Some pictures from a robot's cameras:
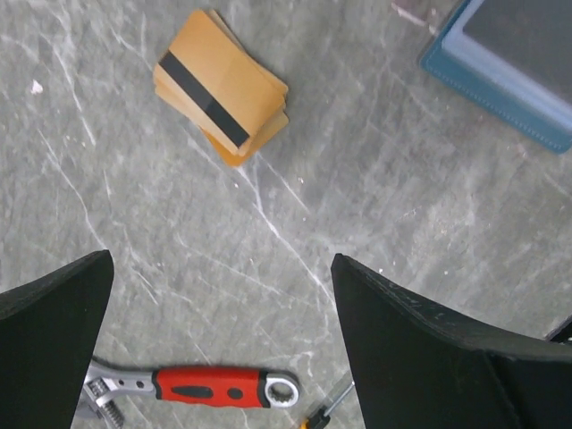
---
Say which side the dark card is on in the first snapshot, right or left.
right
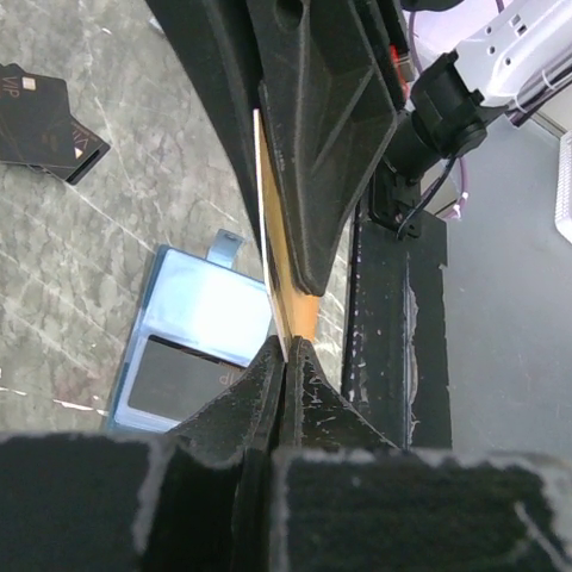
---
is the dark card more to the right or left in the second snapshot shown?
left
